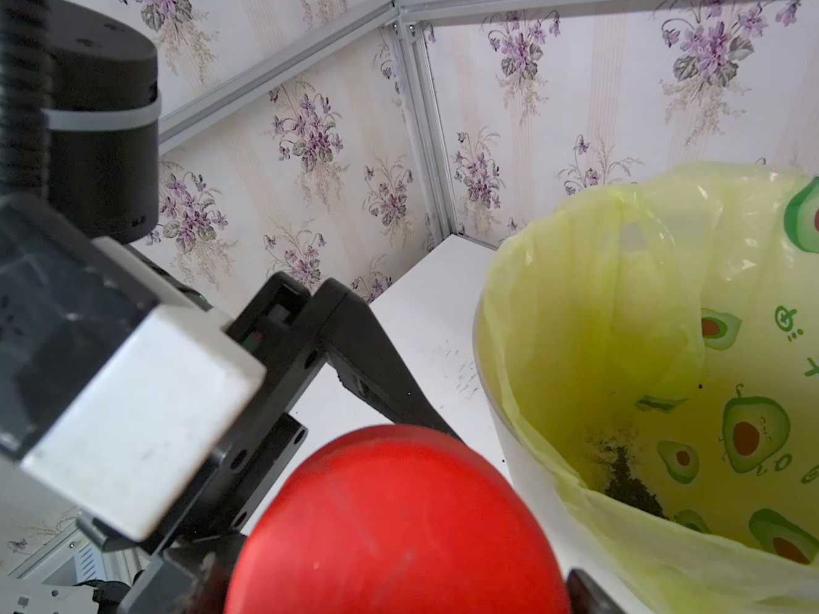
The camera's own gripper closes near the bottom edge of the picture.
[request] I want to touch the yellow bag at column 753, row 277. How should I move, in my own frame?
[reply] right: 10.3 inches, then up: 0.0 inches, then forward: 9.2 inches
